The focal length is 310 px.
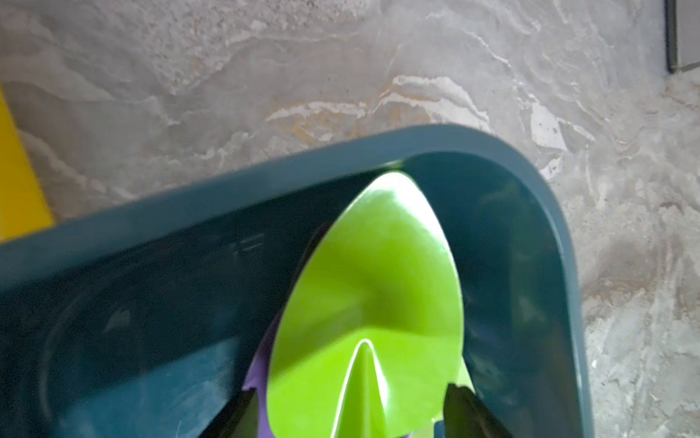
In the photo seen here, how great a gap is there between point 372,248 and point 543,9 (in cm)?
16.6

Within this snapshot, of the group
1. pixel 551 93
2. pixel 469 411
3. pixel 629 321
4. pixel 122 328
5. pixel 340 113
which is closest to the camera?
pixel 469 411

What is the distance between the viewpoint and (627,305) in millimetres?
230

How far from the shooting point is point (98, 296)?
0.315 feet

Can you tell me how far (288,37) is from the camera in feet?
0.380

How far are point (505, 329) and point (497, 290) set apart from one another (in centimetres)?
1.5

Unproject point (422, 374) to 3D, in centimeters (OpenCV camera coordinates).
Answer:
(2.7, 5.5, 11.5)

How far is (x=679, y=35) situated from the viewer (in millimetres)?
212

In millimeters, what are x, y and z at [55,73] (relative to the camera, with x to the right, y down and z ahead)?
(-85, -39, 90)

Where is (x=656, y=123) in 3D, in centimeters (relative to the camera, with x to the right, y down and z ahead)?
(22.1, -6.5, 22.4)

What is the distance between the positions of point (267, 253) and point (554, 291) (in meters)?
0.096

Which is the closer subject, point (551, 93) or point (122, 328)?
point (122, 328)

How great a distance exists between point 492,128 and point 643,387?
10.21 inches

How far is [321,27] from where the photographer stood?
0.120 m

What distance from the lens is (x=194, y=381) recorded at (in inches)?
4.31

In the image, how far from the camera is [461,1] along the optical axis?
0.477 feet

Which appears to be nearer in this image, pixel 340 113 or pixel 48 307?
pixel 48 307

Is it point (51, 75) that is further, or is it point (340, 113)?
point (340, 113)

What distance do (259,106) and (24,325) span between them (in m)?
0.092

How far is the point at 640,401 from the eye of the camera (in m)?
0.252

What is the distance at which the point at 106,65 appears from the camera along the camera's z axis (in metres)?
0.095

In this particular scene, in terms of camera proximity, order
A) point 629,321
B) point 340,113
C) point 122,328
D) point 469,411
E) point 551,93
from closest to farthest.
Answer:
point 469,411 < point 122,328 < point 340,113 < point 551,93 < point 629,321

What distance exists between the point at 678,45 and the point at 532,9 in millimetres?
139
